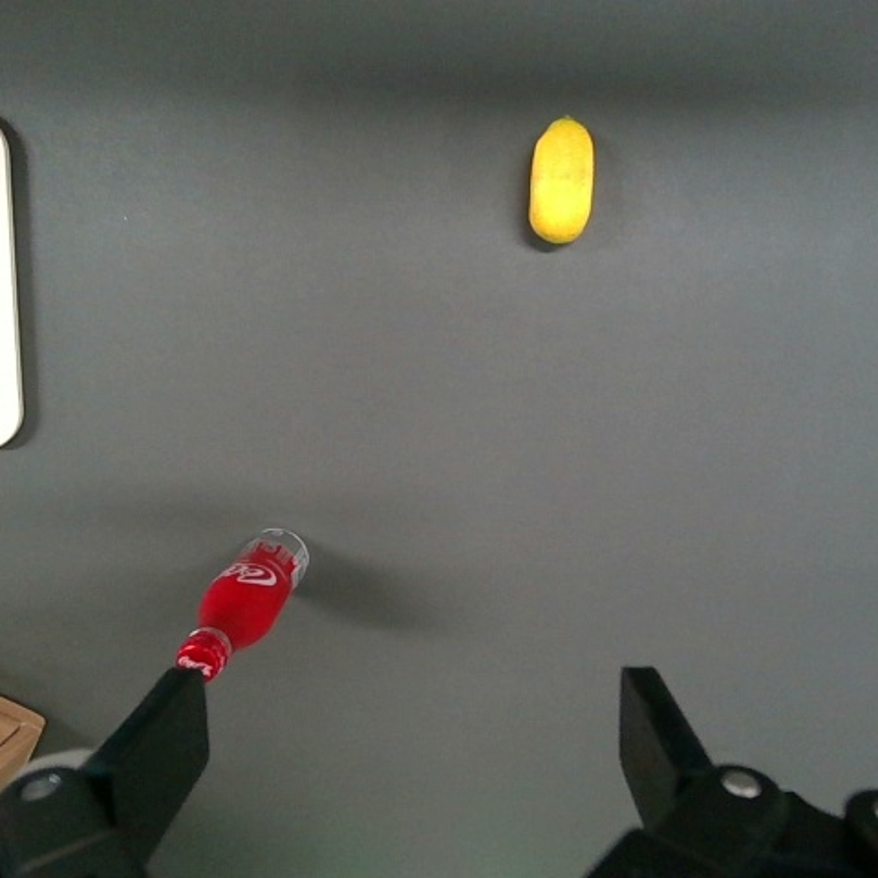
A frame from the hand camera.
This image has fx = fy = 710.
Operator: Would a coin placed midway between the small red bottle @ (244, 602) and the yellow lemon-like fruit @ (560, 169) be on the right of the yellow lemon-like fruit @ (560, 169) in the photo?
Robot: no
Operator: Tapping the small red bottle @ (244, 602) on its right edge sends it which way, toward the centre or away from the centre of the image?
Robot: away from the centre
